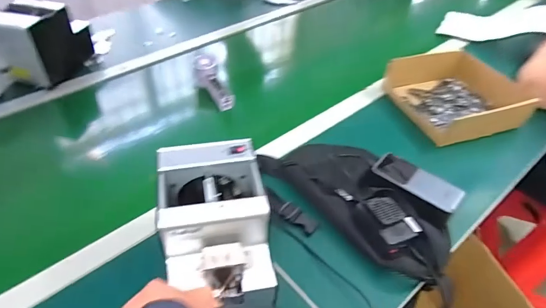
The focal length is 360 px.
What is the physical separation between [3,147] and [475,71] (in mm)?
1687

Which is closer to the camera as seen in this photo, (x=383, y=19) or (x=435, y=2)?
(x=435, y=2)

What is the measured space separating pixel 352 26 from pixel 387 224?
229.0cm

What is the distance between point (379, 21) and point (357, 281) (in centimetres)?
224.3

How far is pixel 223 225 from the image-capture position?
426 millimetres

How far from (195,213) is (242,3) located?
1.153 m

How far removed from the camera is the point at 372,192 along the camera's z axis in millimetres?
588

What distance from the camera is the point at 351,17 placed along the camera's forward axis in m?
2.531

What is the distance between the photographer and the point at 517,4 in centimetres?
135.8

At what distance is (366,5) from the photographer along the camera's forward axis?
2407 millimetres

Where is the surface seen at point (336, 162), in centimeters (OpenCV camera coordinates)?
(10.4, 1.4, 61.0)

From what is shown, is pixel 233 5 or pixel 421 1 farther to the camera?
pixel 421 1

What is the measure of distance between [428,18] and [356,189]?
200.5cm

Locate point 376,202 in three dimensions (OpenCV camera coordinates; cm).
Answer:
(15.4, 7.3, 55.8)

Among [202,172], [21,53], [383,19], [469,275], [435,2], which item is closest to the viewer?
[202,172]

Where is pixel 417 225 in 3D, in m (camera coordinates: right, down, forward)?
(0.209, 0.104, 0.543)

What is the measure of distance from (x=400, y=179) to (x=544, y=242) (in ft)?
2.709

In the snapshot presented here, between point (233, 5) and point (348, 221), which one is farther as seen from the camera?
point (233, 5)

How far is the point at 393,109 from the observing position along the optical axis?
80.6cm

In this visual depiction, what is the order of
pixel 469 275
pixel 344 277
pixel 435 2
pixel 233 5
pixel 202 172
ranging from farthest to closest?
pixel 435 2, pixel 233 5, pixel 469 275, pixel 344 277, pixel 202 172

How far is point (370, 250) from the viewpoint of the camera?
543mm

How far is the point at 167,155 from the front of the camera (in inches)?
17.87

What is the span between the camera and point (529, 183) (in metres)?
1.035
